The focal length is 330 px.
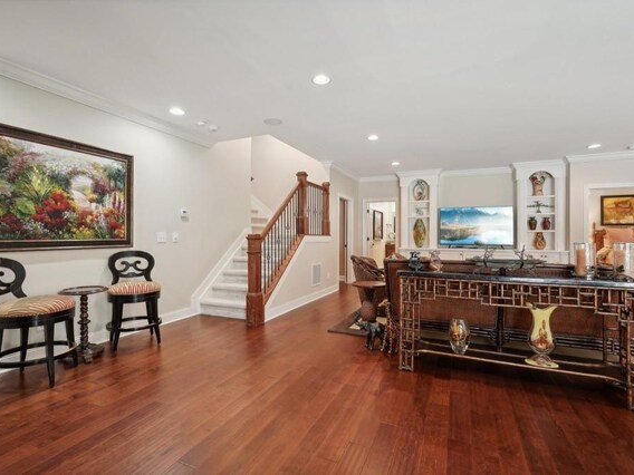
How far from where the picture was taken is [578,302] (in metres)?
2.21

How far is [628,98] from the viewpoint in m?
3.41

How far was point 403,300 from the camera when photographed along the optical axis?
280cm

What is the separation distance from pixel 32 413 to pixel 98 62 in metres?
2.61

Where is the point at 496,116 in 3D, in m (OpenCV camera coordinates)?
(2.16, -1.46, 3.94)

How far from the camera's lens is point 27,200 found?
2.79m

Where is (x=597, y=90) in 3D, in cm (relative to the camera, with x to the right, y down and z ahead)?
(276, -144, 321)

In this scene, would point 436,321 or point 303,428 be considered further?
point 436,321

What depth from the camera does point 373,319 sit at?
3635 mm

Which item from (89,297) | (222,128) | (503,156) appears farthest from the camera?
(503,156)

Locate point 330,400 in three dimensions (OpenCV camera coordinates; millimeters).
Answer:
(95, 1116, 2221)

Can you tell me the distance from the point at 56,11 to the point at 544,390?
4.18 metres

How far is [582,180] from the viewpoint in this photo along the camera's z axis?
5.96 meters

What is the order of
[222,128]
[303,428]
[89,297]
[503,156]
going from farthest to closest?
[503,156]
[222,128]
[89,297]
[303,428]

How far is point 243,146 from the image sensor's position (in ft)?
18.0

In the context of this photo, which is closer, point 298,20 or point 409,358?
point 298,20

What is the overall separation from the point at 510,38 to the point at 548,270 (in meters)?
1.96

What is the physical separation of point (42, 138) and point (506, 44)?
391 centimetres

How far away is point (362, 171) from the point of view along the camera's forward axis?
7.36 m

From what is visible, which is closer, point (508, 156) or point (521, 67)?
point (521, 67)

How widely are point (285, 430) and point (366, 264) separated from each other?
7.81 ft

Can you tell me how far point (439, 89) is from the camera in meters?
3.18

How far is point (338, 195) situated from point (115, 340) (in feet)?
16.6
